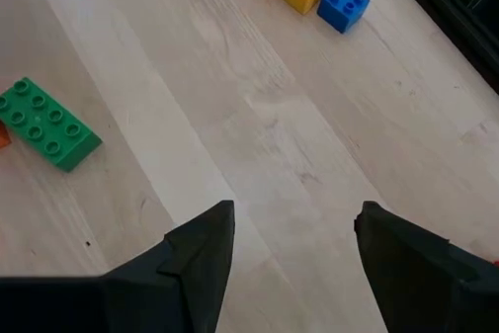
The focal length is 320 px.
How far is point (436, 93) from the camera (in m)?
0.284
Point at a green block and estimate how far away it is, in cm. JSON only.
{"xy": [26, 109], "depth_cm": 21.2}
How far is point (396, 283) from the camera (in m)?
0.079
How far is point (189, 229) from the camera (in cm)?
7.9
